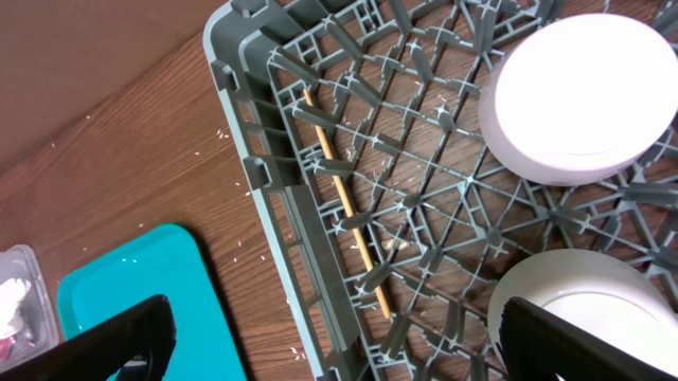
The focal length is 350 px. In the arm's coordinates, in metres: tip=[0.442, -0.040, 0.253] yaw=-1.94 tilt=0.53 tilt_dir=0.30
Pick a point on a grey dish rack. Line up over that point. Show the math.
Grey dish rack: pixel (448, 236)
Going straight down, the gripper lands at: (427, 222)
Offset right in the image ≈ 0.020 m
Offset up in the image ≈ -0.013 m
Image right, in the arm's axes = (cos(yaw), sin(yaw)) = (cos(-1.94), sin(-1.94)) = (-0.361, -0.933)
Image up, in the arm's axes = (-sin(yaw), cos(yaw)) = (0.933, -0.361)
Move = offset right × image right + offset up × image up = 0.020 × (-0.361, -0.933) + (-0.013) × (0.933, -0.361) = (-0.019, -0.014) m
New position = tip + move = (0.442, -0.040) + (-0.019, -0.014) = (0.423, -0.054) m
Length of the move = √((-0.019)² + (-0.014)²) = 0.024 m
Already lined up (within 0.02 m)? 0.024 ≥ 0.02, so no
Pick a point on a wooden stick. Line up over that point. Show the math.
Wooden stick: pixel (323, 137)
Going straight down, the gripper lands at: (427, 222)
Offset right in the image ≈ -0.100 m
Offset up in the image ≈ 0.083 m
Image right, in the arm's axes = (cos(yaw), sin(yaw)) = (cos(-1.94), sin(-1.94)) = (-0.361, -0.933)
Image up, in the arm's axes = (-sin(yaw), cos(yaw)) = (0.933, -0.361)
Move = offset right × image right + offset up × image up = -0.100 × (-0.361, -0.933) + 0.083 × (0.933, -0.361) = (0.114, 0.063) m
New position = tip + move = (0.442, -0.040) + (0.114, 0.063) = (0.556, 0.023) m
Length of the move = √(0.114² + 0.063²) = 0.130 m
Already lined up (within 0.02 m)? 0.130 ≥ 0.02, so no
